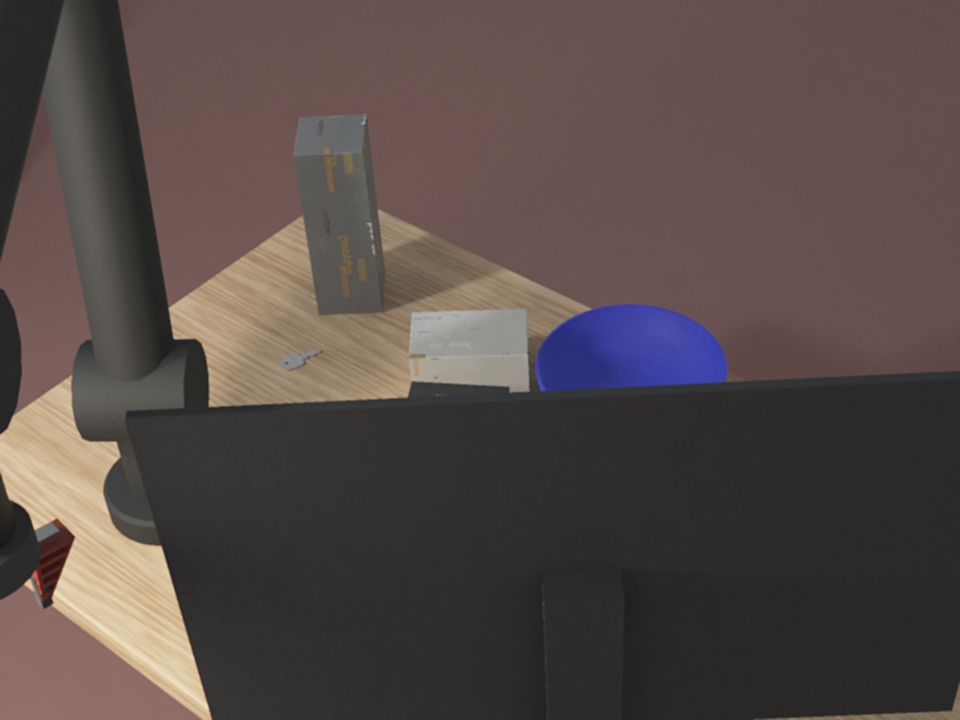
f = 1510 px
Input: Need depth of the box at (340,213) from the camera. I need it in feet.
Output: About 5 feet
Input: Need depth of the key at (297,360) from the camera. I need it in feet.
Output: About 5 feet
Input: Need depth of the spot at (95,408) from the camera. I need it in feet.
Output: About 4 feet
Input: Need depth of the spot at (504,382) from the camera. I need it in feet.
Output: About 5 feet
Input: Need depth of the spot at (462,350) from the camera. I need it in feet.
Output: About 5 feet
